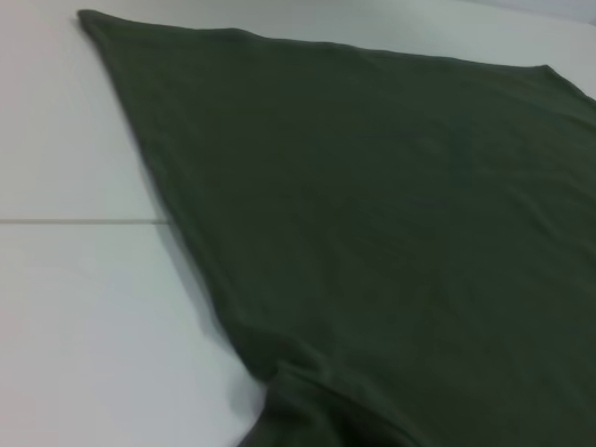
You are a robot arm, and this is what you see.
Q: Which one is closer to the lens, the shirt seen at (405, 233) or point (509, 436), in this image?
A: point (509, 436)
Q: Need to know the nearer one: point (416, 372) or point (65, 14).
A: point (416, 372)
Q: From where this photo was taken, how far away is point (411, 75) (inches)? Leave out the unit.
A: 26
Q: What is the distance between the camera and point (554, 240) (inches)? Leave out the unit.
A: 18
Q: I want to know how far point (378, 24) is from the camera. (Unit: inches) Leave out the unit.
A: 31
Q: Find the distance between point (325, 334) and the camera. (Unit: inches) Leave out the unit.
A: 12
